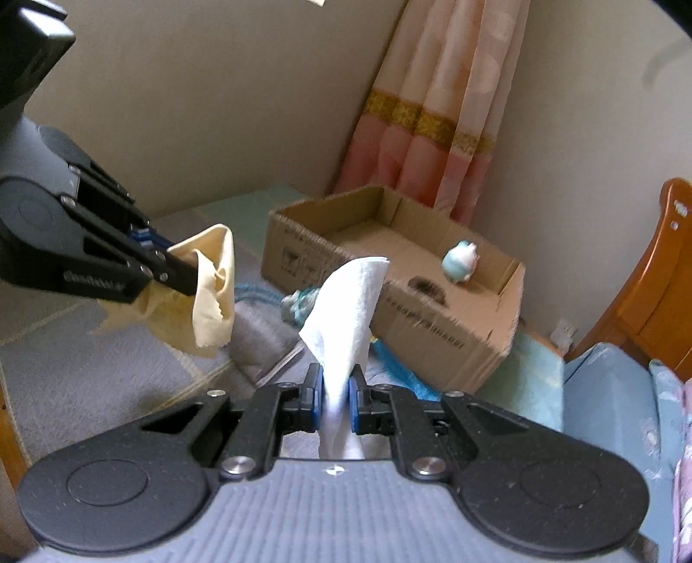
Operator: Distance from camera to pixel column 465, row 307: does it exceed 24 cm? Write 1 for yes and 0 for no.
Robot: 1
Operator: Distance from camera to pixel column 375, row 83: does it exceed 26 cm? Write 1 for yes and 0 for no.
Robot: 1
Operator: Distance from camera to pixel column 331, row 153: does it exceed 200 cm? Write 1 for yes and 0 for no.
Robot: 0
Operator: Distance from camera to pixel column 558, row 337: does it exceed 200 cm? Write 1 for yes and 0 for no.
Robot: 0
